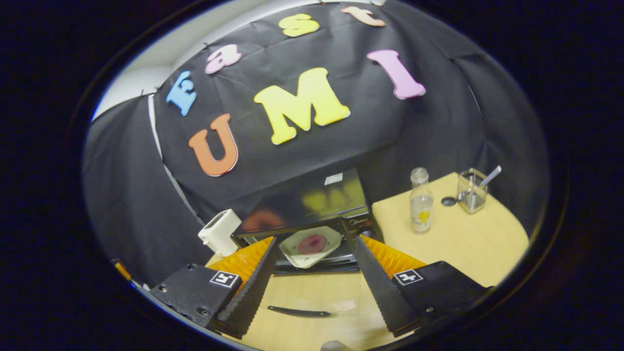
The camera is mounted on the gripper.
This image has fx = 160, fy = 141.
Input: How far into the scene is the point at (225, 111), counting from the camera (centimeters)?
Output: 57.3 centimeters.
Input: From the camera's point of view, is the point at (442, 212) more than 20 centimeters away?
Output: Yes.
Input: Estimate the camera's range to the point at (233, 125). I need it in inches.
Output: 23.3 inches.
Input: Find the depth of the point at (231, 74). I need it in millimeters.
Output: 529 millimeters.
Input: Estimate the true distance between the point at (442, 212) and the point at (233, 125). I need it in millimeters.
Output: 885 millimeters.
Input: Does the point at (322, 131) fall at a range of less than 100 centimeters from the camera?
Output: Yes.
